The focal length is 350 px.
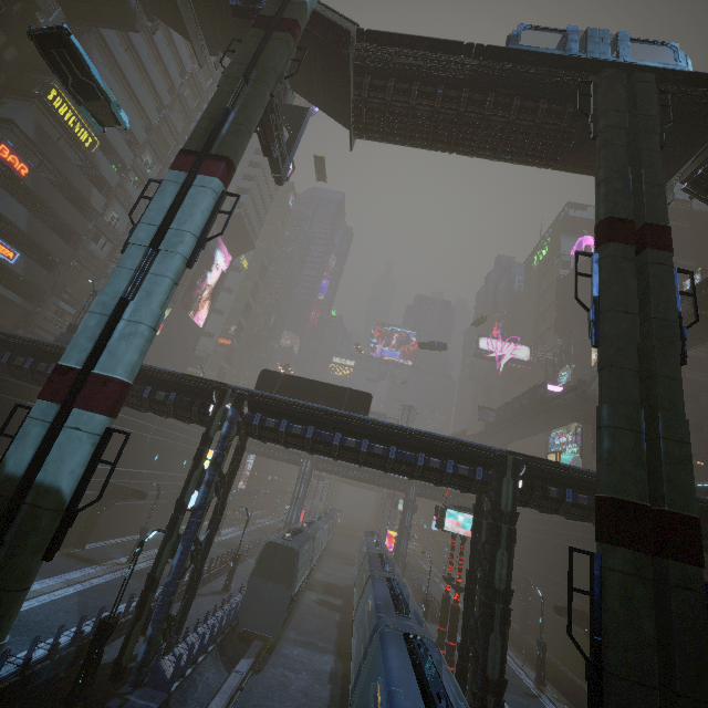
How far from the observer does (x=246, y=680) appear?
1747cm

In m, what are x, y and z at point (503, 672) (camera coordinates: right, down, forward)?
(5.75, 12.20, 13.58)

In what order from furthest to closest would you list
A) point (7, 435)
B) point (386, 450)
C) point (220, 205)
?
1. point (386, 450)
2. point (220, 205)
3. point (7, 435)

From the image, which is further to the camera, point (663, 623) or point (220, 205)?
point (220, 205)

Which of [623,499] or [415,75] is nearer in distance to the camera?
[623,499]

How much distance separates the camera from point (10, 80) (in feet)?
88.0

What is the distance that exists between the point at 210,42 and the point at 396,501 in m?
58.1

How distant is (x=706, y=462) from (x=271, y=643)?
133 feet

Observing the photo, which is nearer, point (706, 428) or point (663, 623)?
point (663, 623)

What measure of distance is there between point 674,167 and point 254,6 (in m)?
24.9

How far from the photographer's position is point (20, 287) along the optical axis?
28547 mm

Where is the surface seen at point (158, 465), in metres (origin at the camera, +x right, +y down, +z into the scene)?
(-19.79, 11.27, 35.88)

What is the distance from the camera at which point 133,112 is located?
1378 inches

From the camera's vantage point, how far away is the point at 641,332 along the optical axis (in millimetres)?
10828

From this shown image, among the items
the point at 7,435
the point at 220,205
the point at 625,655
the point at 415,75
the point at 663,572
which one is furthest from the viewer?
the point at 415,75

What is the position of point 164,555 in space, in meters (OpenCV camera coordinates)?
(-8.10, 8.62, 15.11)

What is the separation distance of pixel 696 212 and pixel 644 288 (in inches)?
2006

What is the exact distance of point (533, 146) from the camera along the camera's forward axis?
19.0 metres

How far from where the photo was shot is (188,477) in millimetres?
16312

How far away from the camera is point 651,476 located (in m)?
9.27

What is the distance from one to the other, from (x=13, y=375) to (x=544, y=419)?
51.8 meters

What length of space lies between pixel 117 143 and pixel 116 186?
416cm

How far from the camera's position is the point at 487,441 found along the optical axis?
67000 mm
